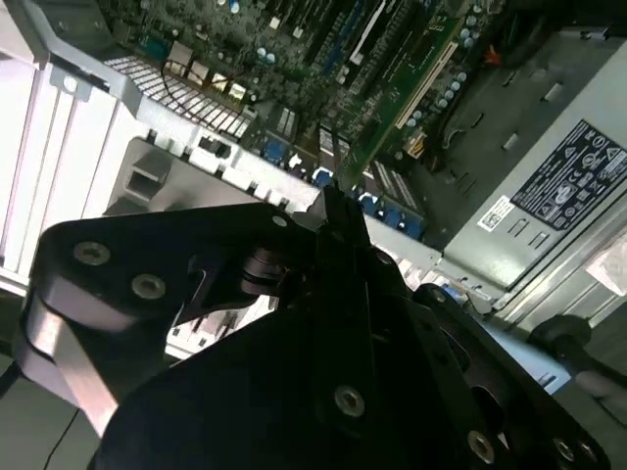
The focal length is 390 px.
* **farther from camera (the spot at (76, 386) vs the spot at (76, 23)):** the spot at (76, 23)
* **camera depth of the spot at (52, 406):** 1.381m
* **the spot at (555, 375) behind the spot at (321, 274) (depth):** 0.427m
